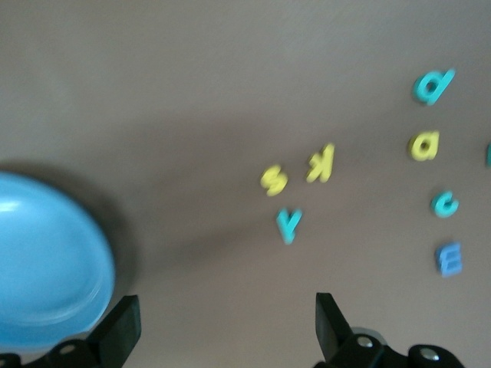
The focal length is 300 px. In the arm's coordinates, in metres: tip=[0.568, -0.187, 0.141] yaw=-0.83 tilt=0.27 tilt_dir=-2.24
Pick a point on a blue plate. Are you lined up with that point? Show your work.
Blue plate: pixel (57, 264)
Going straight down, the gripper lands at: (230, 198)
Gap right in the image ≈ -0.185 m
Gap up in the image ≈ -0.065 m
Image right, in the arm's axes = (cos(yaw), sin(yaw)) = (cos(-0.83), sin(-0.83)) = (0.675, -0.738)
Image up, in the arm's axes = (-sin(yaw), cos(yaw)) = (0.738, 0.675)
Move = gap right × image right + gap up × image up = -0.185 × (0.675, -0.738) + (-0.065) × (0.738, 0.675) = (-0.173, 0.093) m
New position = tip + move = (0.568, -0.187) + (-0.173, 0.093) = (0.395, -0.094) m
Length of the move = √((-0.173)² + 0.093²) = 0.196 m
Lined up (within 0.02 m)? 0.196 ≥ 0.02, so no
